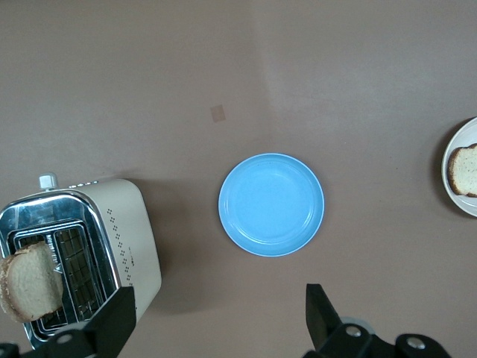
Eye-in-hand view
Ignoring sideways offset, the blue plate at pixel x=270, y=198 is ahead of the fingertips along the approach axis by 0.395m.
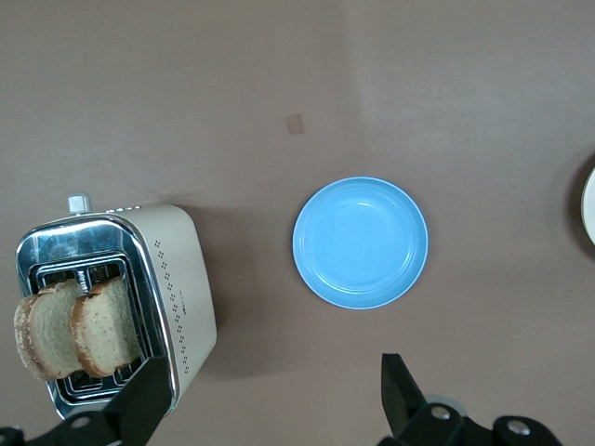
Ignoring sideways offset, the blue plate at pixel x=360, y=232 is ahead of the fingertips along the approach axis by 0.383m.
